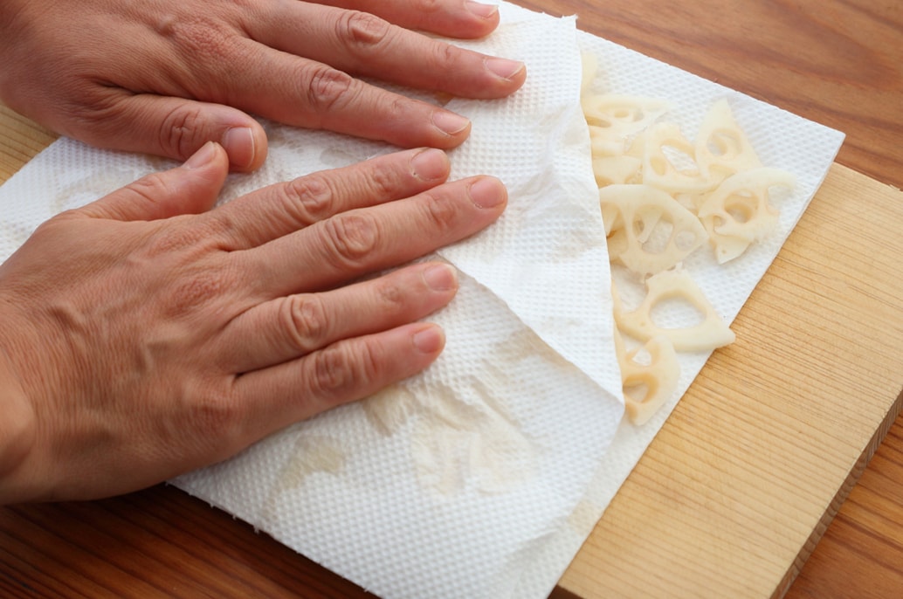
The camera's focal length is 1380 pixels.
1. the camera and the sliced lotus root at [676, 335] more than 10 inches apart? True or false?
True.
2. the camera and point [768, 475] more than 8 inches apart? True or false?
True.
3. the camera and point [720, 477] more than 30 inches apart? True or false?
False.
